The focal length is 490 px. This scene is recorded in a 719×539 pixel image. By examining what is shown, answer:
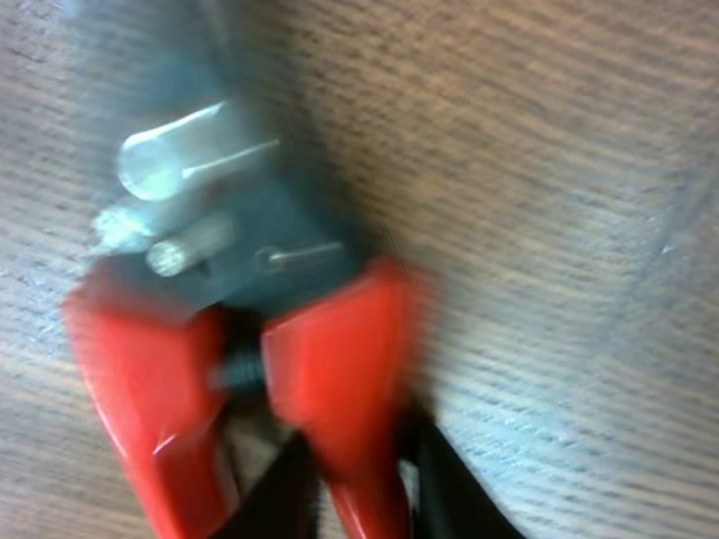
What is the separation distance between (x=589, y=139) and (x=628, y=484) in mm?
74

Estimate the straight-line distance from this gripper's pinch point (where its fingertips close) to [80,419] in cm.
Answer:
5.8

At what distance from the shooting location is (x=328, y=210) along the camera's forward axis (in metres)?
0.08

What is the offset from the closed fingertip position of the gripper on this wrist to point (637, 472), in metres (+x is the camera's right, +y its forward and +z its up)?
(0.056, 0.005, -0.008)

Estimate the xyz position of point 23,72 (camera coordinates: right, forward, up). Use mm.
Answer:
(-51, 74, 30)

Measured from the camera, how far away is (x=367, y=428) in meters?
0.08

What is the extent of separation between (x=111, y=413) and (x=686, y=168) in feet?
0.33

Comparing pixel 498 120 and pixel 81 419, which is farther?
pixel 81 419

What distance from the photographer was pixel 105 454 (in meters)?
0.10

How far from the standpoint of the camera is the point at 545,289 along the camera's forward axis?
0.09 m

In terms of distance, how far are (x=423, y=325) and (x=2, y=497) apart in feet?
0.33

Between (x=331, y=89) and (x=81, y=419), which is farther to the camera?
(x=81, y=419)

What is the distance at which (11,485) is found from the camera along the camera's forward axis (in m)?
0.10

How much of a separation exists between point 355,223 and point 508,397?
4.5 cm

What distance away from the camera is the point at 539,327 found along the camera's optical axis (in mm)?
87

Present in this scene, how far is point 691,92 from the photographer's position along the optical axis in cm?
7.2

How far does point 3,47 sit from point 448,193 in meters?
0.07

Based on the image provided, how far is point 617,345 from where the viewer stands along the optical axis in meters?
0.09

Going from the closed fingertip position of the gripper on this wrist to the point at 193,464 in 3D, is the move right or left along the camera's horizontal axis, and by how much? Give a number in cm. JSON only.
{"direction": "left", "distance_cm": 3.2}

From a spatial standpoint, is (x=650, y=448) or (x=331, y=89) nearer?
(x=331, y=89)

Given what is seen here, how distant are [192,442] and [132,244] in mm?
36

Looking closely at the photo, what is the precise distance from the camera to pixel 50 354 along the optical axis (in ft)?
0.30

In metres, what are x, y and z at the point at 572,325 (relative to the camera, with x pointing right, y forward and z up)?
(0.039, 0.087, -0.010)

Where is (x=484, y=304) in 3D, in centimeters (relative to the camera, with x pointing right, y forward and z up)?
(2.2, 8.6, -0.6)
